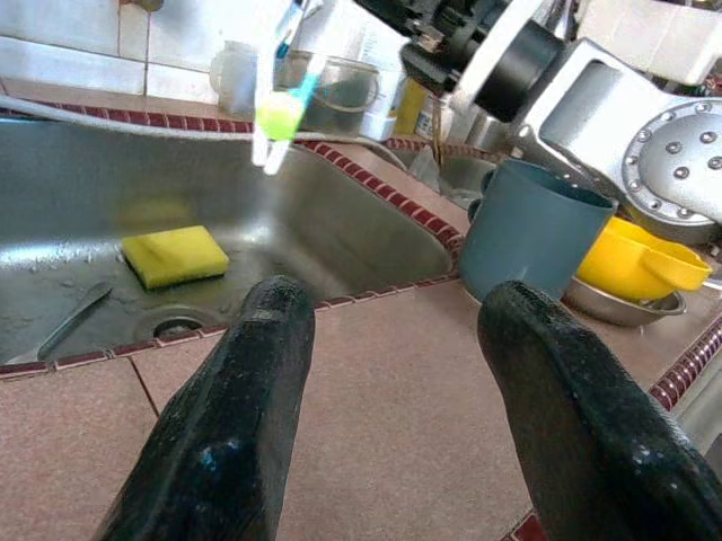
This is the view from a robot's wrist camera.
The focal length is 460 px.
measured depth of the blue cup at pixel (x=530, y=230):
0.298 m
the point at (x=99, y=441) z distance from camera:
0.157 m
direct distance the blue cup at pixel (x=530, y=230)–the point at (x=406, y=206):
0.206 m
foreground pick, the point at (x=33, y=454) vs the point at (x=238, y=275):
The point at (x=33, y=454)
the point at (x=406, y=206) distance from lens:
0.489 m
